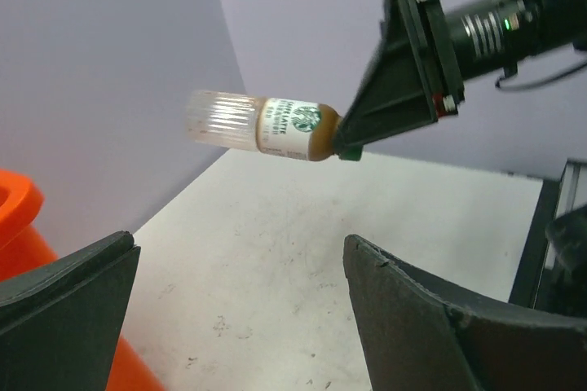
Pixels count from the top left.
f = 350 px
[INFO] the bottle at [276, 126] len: 5.4 in.
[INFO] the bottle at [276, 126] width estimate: 1.8 in.
